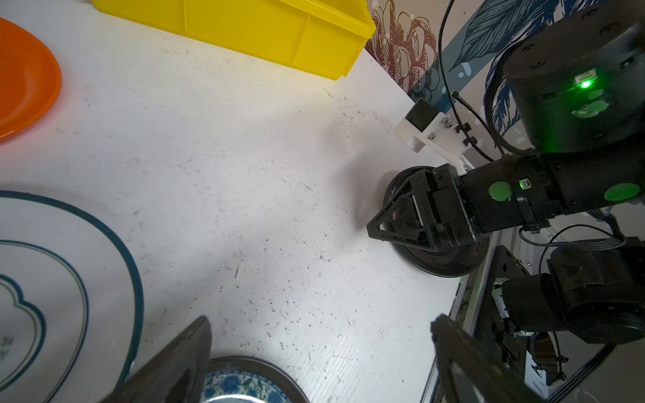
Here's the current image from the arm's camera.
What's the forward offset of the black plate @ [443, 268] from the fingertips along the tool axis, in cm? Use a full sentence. The forward offset of the black plate @ [443, 268] from the gripper's fingertips along the gripper's pointing direction is 16.6 cm.
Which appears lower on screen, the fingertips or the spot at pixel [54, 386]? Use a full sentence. The spot at pixel [54, 386] is lower in the camera image.
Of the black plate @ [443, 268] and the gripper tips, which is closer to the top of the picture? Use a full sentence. The black plate @ [443, 268] is nearer the top of the picture than the gripper tips.
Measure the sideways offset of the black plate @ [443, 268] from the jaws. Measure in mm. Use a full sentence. The lateral move that lines the hand up with the black plate @ [443, 268] is 164 mm to the right.
